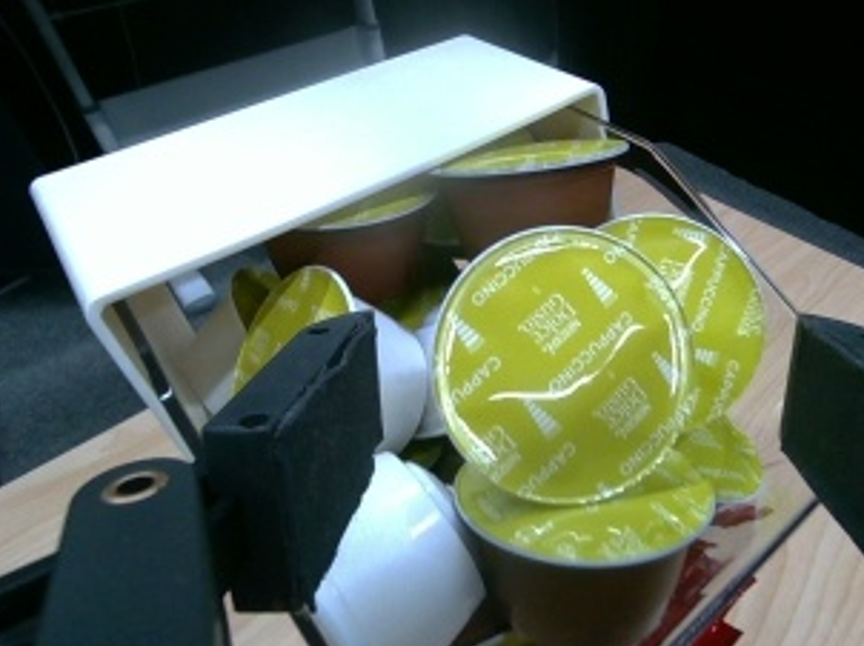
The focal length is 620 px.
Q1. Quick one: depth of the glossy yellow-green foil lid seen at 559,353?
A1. Somewhere near 12.0 centimeters.

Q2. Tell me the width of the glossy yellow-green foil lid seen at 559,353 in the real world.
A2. About 5.0 centimeters, judging by the image.

